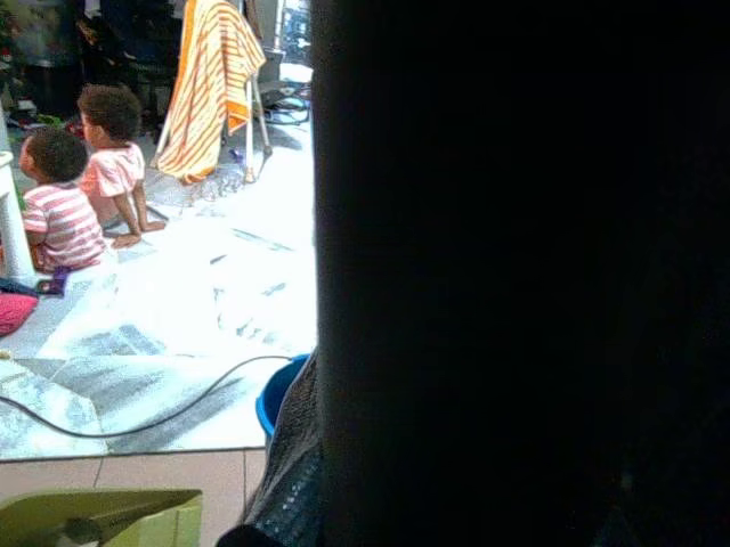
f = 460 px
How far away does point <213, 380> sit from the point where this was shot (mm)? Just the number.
1132

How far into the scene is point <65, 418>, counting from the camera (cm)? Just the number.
97.4

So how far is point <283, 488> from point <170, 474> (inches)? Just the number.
39.2

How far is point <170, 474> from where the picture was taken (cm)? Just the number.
90.6

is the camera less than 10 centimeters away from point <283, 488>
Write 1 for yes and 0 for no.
1

